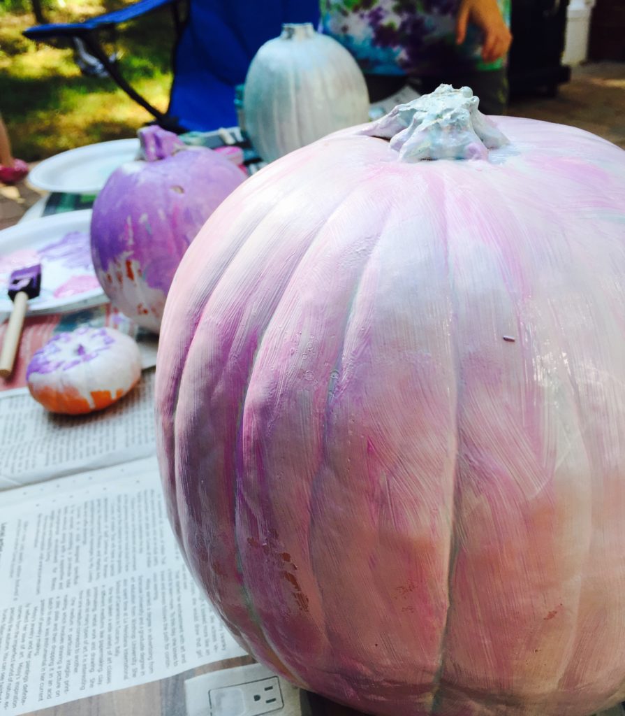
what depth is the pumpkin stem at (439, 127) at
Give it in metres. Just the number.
0.76
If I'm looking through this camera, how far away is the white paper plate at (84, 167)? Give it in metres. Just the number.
1.71
